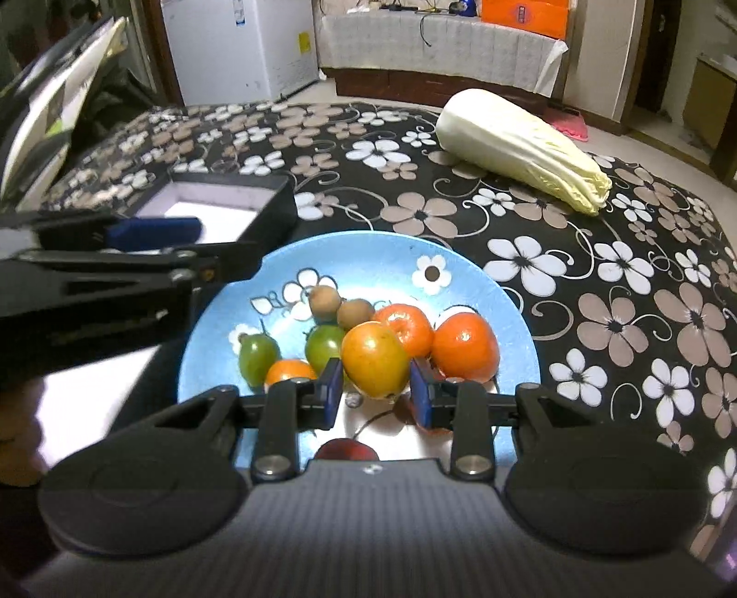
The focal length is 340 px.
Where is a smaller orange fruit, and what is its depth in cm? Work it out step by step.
Pixel: (410, 324)
Edges: (388, 305), (430, 349)
Span in pixels = √((430 - 388)² + (349 - 305)²) = 61 px
Actual span ≈ 3.5 cm
Distance = focal length · actual span / span in pixels = 340 · 3.5 / 61 = 19.5 cm
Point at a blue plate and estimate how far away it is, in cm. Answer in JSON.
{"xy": [382, 268], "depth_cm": 24.6}
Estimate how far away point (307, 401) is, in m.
0.096
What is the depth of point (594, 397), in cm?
18.8
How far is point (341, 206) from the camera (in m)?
0.324
